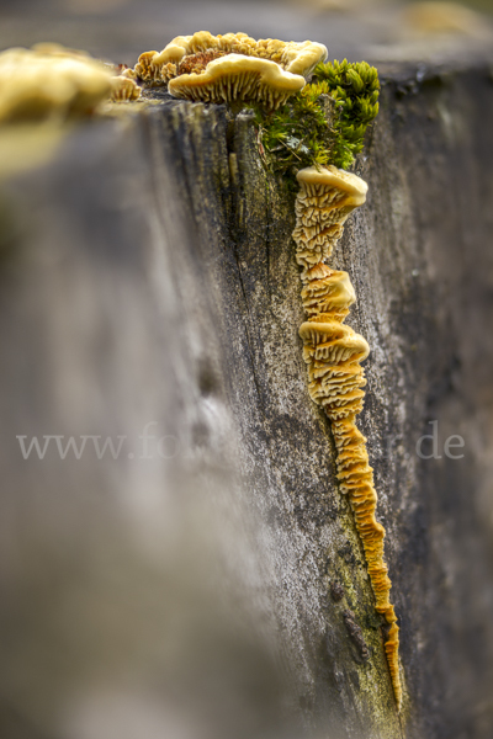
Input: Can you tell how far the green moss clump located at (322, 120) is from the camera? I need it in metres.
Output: roughly 0.143 metres
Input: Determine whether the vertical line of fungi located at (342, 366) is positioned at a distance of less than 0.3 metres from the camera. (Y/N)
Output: Y
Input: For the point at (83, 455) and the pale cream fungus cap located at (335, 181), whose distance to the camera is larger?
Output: the pale cream fungus cap located at (335, 181)
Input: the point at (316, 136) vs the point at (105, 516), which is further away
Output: the point at (316, 136)
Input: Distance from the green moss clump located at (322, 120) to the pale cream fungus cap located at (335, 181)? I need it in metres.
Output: roughly 0.020 metres
